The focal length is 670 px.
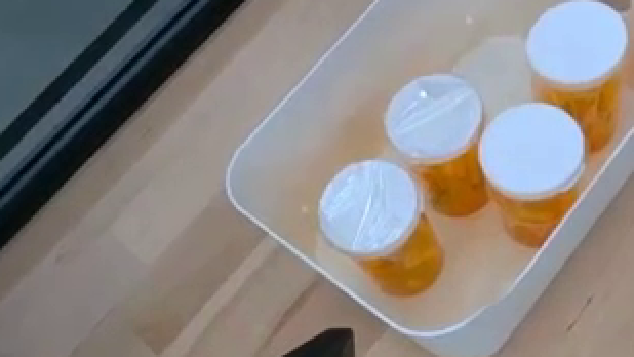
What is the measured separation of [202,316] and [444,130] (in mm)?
178

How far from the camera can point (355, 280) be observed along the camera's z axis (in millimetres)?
356

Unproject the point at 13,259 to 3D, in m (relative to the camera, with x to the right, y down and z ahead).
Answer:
(-0.188, 0.053, 0.455)

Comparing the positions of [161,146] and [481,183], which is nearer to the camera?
[481,183]

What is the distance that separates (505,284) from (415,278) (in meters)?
0.047

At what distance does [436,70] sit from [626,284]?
163 mm

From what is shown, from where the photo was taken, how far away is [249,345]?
36.5 cm

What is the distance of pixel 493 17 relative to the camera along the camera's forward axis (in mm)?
385

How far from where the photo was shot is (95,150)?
0.477m

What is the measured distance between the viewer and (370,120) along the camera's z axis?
14.61 inches

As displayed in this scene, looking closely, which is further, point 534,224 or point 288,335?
point 288,335

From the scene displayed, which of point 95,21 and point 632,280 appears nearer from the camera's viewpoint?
point 632,280

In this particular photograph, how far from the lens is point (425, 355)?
1.066 feet

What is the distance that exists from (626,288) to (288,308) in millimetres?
179

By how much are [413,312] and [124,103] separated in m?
0.253

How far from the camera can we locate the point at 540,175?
27.5cm

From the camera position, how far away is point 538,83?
30.6cm

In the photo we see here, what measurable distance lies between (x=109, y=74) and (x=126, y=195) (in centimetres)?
8.7

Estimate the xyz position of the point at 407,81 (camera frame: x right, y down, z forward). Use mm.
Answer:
(52, -54, 377)

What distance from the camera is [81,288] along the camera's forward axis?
425mm

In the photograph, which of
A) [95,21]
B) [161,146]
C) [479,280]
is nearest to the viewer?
[479,280]

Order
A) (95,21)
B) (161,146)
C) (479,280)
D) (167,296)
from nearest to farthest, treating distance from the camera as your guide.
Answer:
(479,280) < (167,296) < (161,146) < (95,21)

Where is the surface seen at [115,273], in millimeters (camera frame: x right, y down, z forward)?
(-118, 58, 421)
